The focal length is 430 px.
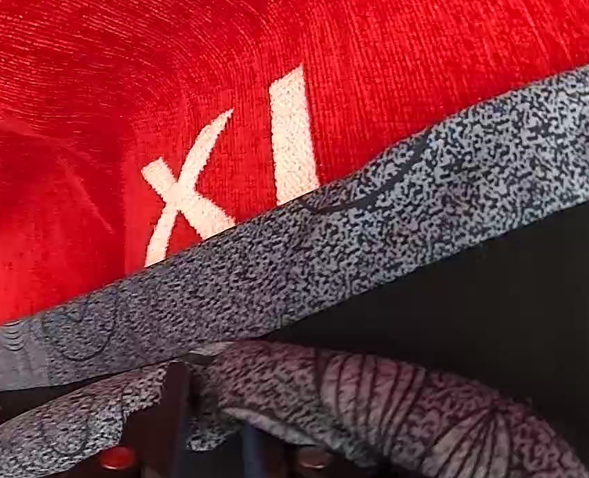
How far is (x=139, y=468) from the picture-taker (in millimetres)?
70

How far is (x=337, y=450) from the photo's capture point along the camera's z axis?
0.081m

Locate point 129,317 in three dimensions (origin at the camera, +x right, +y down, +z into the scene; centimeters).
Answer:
(-6.9, 3.3, 16.7)

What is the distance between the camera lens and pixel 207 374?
0.369 feet

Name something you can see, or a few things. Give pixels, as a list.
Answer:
- red blanket (152, 5)
- grey band (360, 399)

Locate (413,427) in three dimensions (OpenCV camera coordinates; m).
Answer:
(0.027, 0.038, 0.081)

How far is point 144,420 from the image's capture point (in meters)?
0.085

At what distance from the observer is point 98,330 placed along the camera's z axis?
0.176 meters

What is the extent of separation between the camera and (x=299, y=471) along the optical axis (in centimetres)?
7.6

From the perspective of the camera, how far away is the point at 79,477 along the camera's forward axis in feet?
0.206

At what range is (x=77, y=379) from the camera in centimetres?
18.2
